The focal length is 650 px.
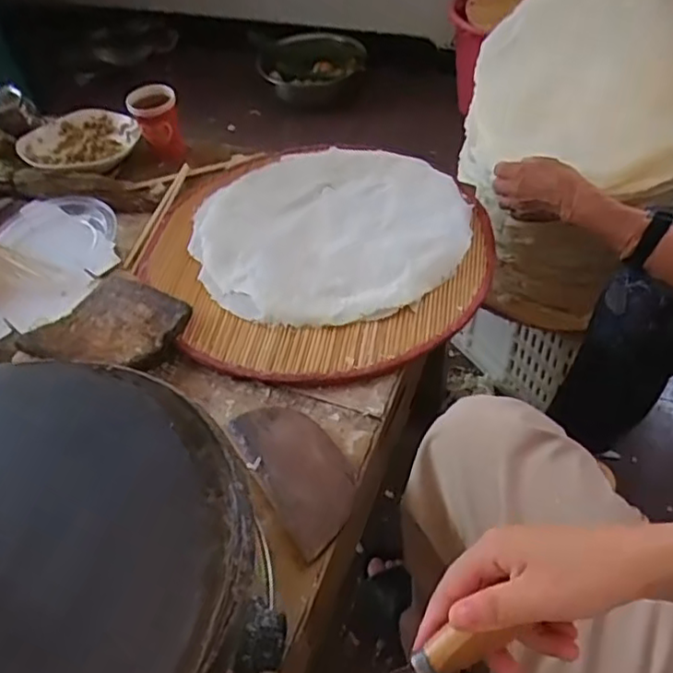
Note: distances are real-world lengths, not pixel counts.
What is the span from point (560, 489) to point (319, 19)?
225.0 cm

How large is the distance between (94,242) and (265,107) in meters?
1.340

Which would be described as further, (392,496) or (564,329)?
(392,496)

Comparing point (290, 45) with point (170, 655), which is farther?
point (290, 45)

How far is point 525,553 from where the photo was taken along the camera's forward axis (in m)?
0.336

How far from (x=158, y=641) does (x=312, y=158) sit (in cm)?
73.0

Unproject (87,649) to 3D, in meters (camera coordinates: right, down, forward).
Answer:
(-0.148, 0.187, 0.388)

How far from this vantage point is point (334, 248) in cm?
78.6

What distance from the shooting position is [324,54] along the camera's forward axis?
2170 mm

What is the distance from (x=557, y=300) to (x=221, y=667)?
771mm

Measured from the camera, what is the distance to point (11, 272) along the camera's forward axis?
86.0cm

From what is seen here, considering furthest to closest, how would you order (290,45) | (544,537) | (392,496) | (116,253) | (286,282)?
(290,45) > (392,496) > (116,253) > (286,282) > (544,537)

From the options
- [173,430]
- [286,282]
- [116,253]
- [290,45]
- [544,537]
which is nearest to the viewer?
[544,537]

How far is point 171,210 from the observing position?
928 millimetres

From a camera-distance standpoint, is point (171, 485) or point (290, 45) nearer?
point (171, 485)

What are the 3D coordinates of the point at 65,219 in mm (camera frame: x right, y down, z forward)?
(-385, -165, 953)

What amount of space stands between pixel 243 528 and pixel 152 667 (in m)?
0.099

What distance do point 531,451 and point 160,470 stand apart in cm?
29.8

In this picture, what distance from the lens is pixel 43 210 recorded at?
0.969m

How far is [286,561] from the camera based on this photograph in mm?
561

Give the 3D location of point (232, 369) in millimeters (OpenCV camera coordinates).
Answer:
(-112, 36, 712)

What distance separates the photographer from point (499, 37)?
0.996m

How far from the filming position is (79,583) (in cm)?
41.8
